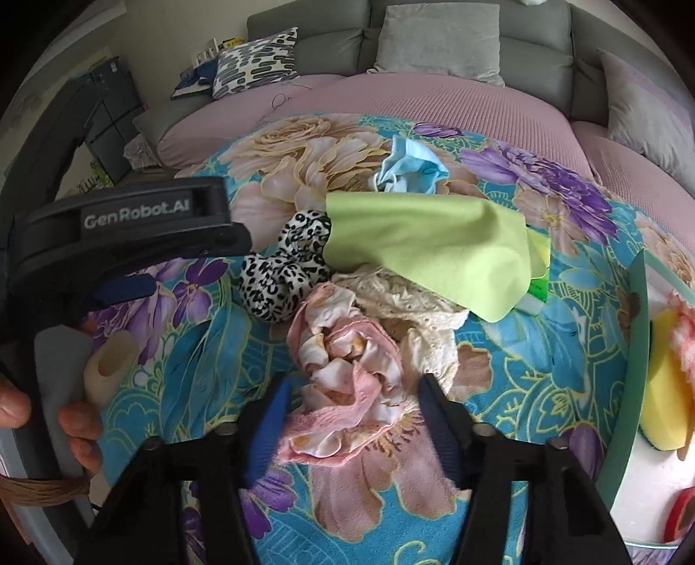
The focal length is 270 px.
the point at (474,121) depth estimate ... 32.6cm
depth at the point at (506,256) ... 13.0cm
the point at (462,204) depth ... 15.1cm
the point at (462,204) / the point at (245,206) distance ... 21.4cm
viewer distance to the point at (269,245) ... 22.2cm
the point at (312,344) vs the point at (214,415) farther ... the point at (214,415)
the point at (245,206) distance from lens ... 25.4cm
